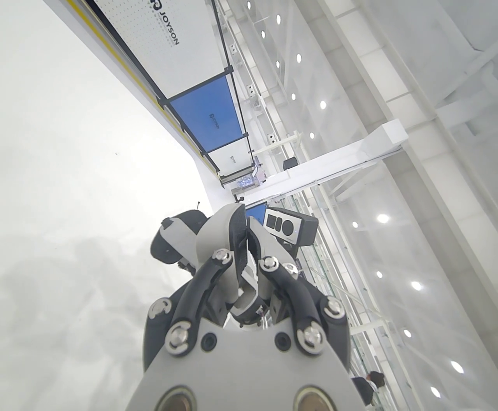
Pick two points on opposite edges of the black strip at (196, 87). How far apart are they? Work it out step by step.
True size ~ 70.1 cm
Edges: (170, 101), (232, 68)
Size in the image = sqrt((232 - 170)**2 + (101 - 68)**2) = 70 px
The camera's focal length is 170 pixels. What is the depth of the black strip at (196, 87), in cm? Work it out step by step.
Distance = focal length * true size / size in the image = 170 * 70.1 / 70 = 170.2 cm
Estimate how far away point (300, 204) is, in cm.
487.1
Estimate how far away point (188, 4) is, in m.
1.25
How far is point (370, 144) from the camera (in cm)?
280.3
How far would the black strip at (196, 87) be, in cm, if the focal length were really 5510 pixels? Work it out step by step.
Distance = focal length * true size / size in the image = 5510 * 70.1 / 70 = 5517.9 cm
